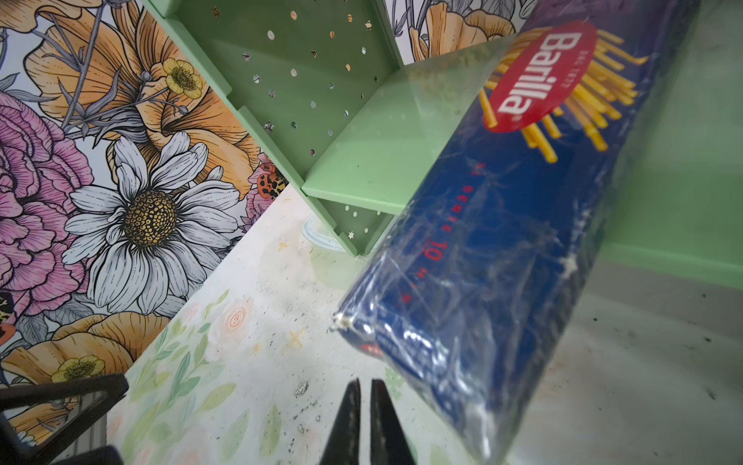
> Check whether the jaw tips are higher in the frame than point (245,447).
Yes.
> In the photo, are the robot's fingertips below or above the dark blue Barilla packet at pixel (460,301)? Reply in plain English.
The robot's fingertips appear below the dark blue Barilla packet at pixel (460,301) in the photo.
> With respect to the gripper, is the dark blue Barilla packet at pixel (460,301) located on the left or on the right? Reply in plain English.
Right!
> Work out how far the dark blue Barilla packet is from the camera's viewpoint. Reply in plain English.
Roughly 8.1 centimetres.
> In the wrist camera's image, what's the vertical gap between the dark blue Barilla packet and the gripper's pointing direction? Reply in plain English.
Approximately 3.7 centimetres up.
